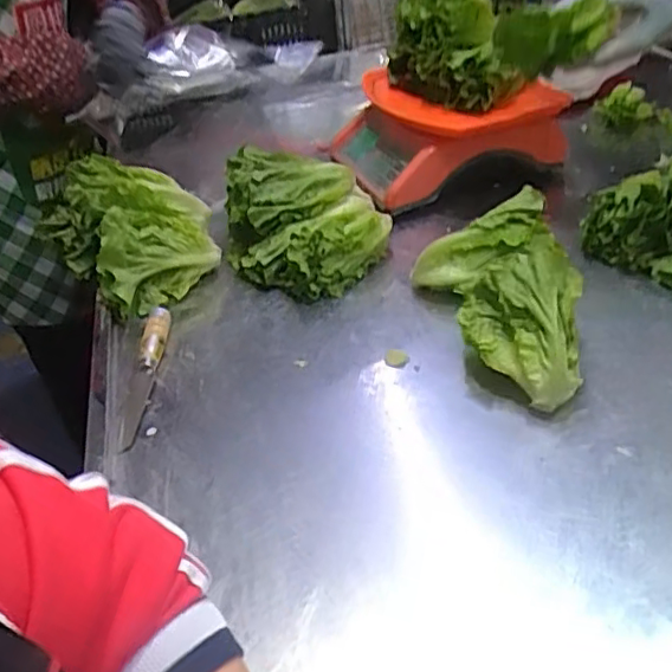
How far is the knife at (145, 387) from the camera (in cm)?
74.4
